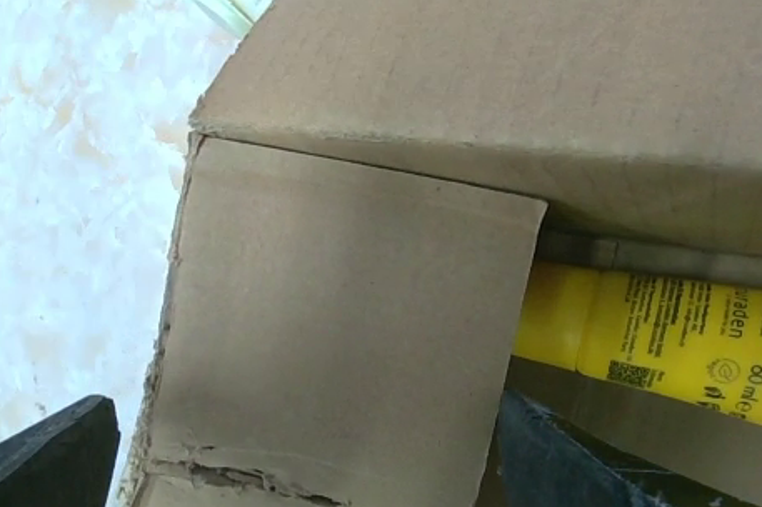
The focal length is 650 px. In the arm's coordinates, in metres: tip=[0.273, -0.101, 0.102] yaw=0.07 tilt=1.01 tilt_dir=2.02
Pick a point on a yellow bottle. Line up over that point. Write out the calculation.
Yellow bottle: pixel (734, 352)
Going straight down, the gripper lands at: (301, 405)
Offset right in the picture ≈ 0.086 m
Offset up in the picture ≈ 0.012 m
Picture right, in the arm's axes = (cos(yaw), sin(yaw)) = (cos(0.07), sin(0.07)) = (0.998, 0.070)
Picture up, in the arm's axes = (-sin(yaw), cos(yaw)) = (-0.070, 0.998)
Move = offset right · picture right + offset up · picture up = 0.086 · (0.998, 0.070) + 0.012 · (-0.070, 0.998) = (0.085, 0.018) m
New position = tip + move = (0.273, -0.101) + (0.085, 0.018) = (0.358, -0.083) m
Length of the move = √(0.085² + 0.018²) = 0.087 m
Lined up before the move (within 0.02 m)? 0.087 ≥ 0.02, so no
